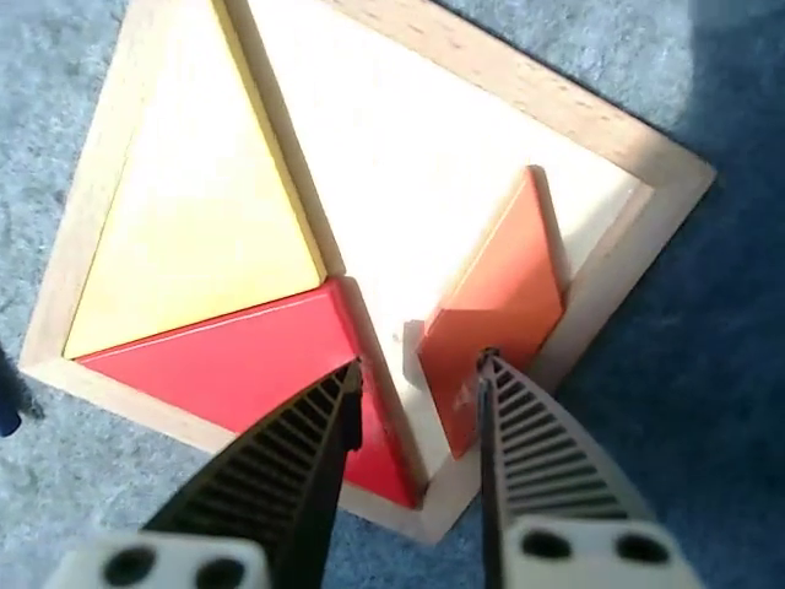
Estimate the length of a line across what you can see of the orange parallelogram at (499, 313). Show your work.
Actual span ~ 2.5 cm
Edges: (455, 284), (543, 342)
Apparent span = sqrt((543 - 455)**2 + (342 - 284)**2) = 105 px
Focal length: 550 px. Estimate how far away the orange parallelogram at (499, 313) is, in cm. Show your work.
Depth = focal length * actual span / apparent span = 550 * 2.5 / 105 = 13.1 cm
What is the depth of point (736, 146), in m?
0.121
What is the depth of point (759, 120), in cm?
11.9
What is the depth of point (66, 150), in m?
0.129
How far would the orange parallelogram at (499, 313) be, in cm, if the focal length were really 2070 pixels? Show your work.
Depth = focal length * actual span / apparent span = 2070 * 2.5 / 105 = 49.3 cm
